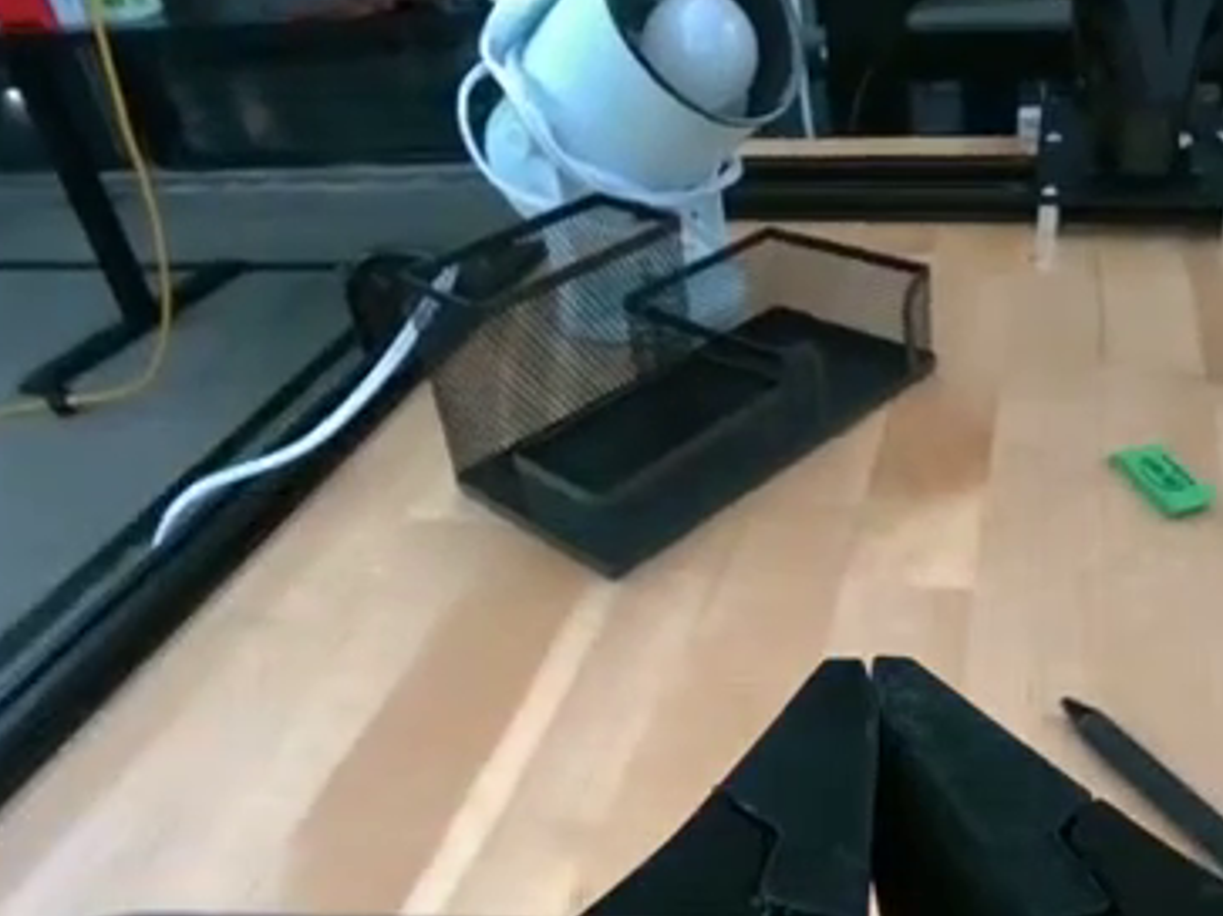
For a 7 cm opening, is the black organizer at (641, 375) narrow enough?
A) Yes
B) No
B)
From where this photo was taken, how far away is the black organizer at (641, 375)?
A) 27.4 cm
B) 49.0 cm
B)
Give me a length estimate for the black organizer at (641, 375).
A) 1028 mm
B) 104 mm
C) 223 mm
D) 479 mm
C)
